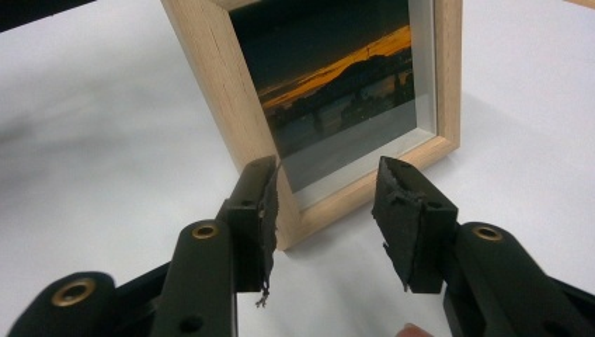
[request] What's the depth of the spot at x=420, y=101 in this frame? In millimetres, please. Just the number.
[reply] 165
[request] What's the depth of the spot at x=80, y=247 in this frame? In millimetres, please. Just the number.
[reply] 168
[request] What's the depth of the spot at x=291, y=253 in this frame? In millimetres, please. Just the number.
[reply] 157
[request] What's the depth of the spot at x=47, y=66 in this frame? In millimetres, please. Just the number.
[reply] 282
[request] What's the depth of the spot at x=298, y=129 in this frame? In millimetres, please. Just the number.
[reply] 136
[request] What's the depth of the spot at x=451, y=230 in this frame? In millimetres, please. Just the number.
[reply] 72
